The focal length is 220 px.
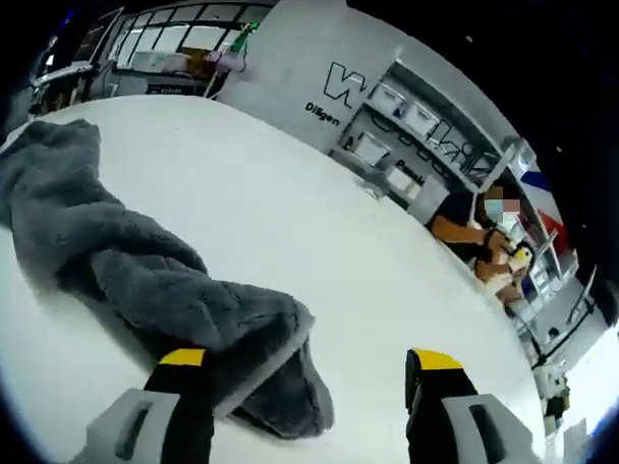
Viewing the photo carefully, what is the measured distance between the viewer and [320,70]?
201.3 centimetres

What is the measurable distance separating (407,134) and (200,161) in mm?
2500

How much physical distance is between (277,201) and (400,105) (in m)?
2.076

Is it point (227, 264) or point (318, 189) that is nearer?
point (227, 264)

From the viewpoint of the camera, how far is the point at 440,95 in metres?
1.465

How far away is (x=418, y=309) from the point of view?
32.0 centimetres

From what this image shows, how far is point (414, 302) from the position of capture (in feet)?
1.086

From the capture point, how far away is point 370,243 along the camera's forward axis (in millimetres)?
419

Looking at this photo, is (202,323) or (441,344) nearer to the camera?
(202,323)

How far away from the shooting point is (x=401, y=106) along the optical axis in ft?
5.832

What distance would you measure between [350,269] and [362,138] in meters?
1.962

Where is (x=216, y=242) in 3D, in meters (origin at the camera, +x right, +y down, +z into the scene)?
(-0.100, 0.010, 0.214)

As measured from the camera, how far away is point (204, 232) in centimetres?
21.6

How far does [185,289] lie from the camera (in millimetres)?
100

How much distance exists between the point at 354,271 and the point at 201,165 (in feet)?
1.011

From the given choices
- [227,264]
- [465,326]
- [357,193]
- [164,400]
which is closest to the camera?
[164,400]

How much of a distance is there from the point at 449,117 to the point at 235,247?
270.3cm

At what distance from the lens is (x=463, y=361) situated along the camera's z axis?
0.264 metres

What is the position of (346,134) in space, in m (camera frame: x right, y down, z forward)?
(0.431, -1.152, 2.321)

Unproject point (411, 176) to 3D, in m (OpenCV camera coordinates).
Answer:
(1.248, -0.701, 2.368)

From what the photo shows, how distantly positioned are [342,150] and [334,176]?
1380mm

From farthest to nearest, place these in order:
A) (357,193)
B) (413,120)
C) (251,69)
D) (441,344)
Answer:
(251,69), (413,120), (357,193), (441,344)

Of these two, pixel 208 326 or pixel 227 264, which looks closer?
pixel 208 326
